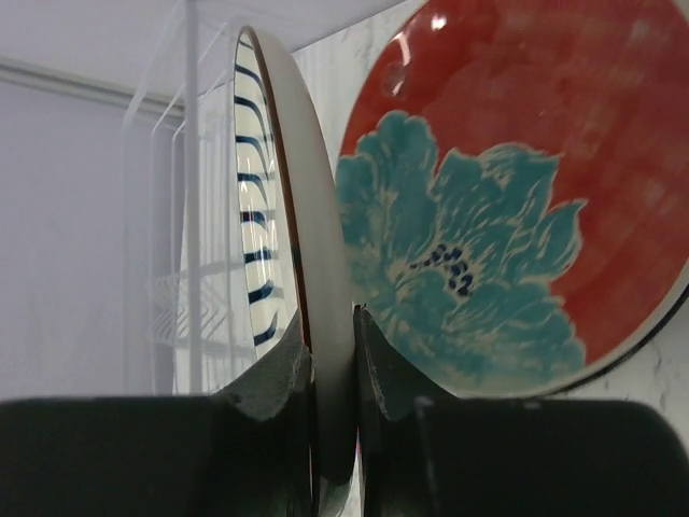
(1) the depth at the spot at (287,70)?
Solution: 117mm
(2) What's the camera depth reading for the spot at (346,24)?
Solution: 354mm
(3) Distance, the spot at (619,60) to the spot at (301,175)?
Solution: 140mm
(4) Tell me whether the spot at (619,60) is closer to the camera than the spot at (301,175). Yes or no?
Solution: no
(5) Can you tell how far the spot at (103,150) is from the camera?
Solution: 698mm
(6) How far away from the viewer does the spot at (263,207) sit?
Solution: 246mm
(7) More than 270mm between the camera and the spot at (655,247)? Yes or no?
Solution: no
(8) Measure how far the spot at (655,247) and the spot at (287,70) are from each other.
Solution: 140mm
